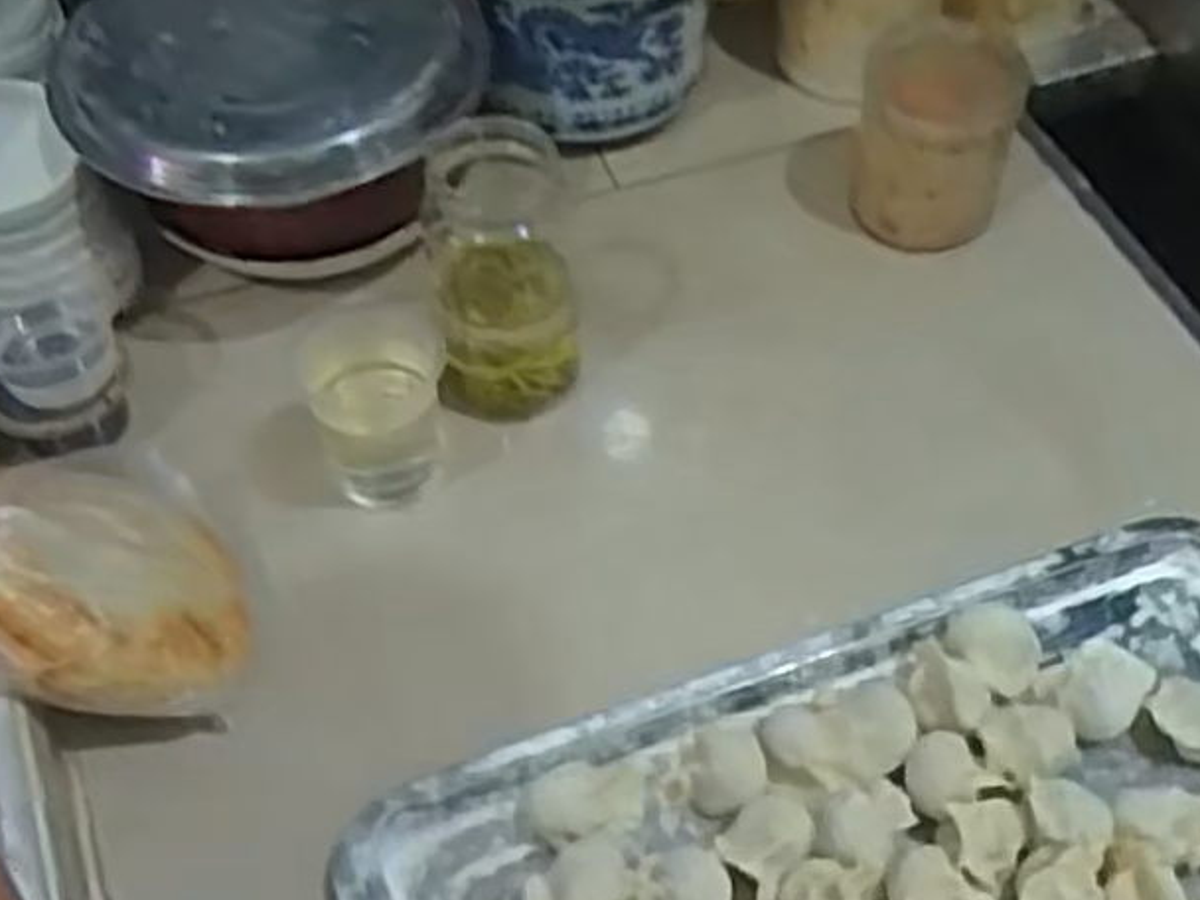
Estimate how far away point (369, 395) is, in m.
0.641
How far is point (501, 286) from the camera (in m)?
0.643
